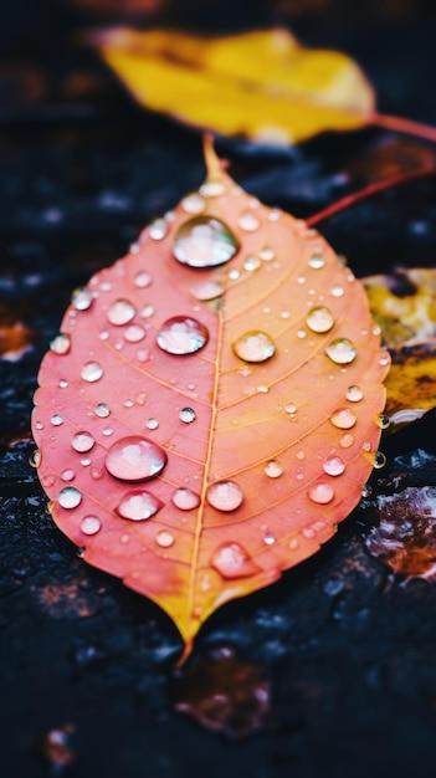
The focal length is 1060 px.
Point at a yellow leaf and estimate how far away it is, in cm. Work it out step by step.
Position in the image: (242, 83)
Edge pixels: (101, 54), (374, 106)
Size in pixels = √((374 - 101)² + (106 - 54)²) = 278 px
Physical size ≈ 4.1 cm
Depth = focal length × physical size / size in pixels = 1060 × 4.1 / 278 = 15.6 cm
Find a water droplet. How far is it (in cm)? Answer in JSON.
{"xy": [204, 242], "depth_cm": 12.1}
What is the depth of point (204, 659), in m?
0.10
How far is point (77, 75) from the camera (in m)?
0.17
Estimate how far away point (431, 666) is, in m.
0.10
